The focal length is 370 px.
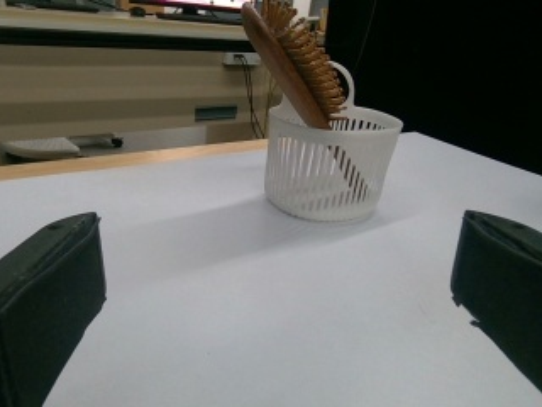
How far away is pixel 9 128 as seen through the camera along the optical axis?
1.195m

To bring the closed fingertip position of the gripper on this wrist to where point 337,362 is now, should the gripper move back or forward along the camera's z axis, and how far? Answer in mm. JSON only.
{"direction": "forward", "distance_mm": 106}

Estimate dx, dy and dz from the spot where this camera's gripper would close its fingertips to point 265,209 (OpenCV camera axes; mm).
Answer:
(-6, -1, 265)

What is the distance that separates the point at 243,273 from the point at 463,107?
141.9 centimetres

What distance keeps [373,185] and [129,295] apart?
248 mm

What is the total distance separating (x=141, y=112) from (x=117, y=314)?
1.369 metres

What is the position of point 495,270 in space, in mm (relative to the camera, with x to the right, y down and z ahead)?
(47, 14, 82)

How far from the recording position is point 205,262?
0.945 ft

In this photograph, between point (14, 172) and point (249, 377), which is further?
point (14, 172)

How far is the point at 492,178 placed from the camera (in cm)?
55.2

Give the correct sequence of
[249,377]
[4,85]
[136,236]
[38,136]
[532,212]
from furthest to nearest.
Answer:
[38,136], [4,85], [532,212], [136,236], [249,377]

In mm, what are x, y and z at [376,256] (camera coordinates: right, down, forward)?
(91, 46, 328)

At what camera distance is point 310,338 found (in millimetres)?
233

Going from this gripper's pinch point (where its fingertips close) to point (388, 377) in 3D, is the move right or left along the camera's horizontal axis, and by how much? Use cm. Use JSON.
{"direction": "right", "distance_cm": 6.7}

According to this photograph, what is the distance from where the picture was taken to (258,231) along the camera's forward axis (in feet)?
1.113

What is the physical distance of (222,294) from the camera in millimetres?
258

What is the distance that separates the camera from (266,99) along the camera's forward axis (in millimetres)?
1740

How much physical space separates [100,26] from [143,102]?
1.039 ft

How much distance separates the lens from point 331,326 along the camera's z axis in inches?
9.63

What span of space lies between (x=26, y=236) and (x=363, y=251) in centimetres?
28.5

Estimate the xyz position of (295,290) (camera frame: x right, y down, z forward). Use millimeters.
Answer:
(17, 64, 272)

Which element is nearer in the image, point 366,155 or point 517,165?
point 366,155

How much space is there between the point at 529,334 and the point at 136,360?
0.611 feet

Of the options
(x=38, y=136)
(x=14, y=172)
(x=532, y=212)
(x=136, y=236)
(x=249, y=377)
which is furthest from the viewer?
(x=38, y=136)

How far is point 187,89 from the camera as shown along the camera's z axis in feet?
4.932

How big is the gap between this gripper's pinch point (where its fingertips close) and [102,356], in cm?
14.7

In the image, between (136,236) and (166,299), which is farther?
(136,236)
